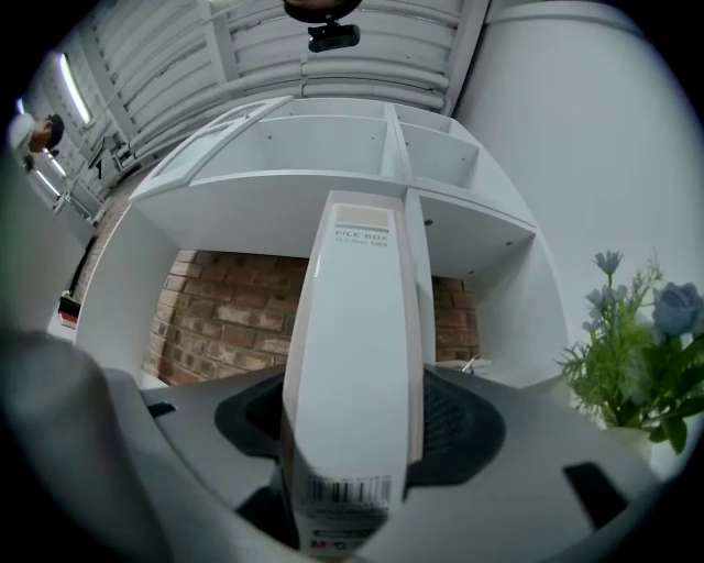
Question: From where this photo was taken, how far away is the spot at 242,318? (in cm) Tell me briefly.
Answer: In camera coordinates, the spot at 242,318 has a depth of 41.6 cm.

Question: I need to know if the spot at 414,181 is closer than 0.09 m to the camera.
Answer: no

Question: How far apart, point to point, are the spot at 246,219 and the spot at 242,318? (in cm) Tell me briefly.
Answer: Measured in 3D, the distance from the spot at 246,219 to the spot at 242,318 is 27.8 cm.

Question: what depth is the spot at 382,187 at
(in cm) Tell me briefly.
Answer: The distance from the camera to the spot at 382,187 is 22.2 cm.

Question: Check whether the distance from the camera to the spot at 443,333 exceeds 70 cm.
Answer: no

